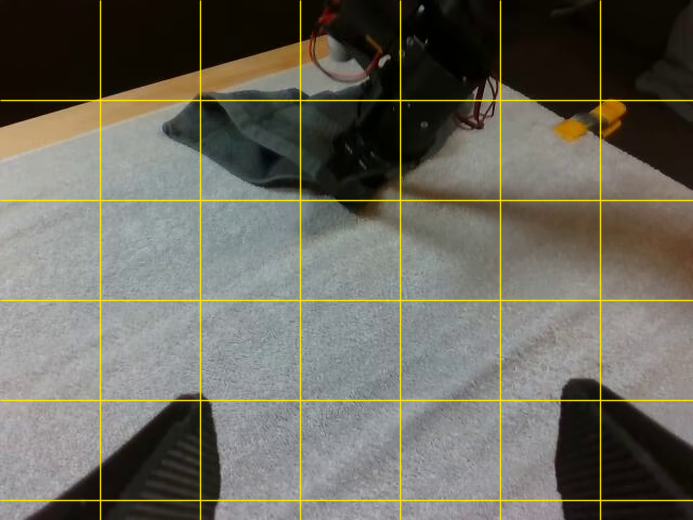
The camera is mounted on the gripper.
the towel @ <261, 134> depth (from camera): 61.5 centimetres.
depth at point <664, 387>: 47.1 centimetres.
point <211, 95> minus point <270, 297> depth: 14.1 centimetres.
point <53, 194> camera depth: 56.5 centimetres.
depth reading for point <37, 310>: 47.5 centimetres.
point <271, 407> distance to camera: 43.1 centimetres.
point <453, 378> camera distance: 45.9 centimetres.
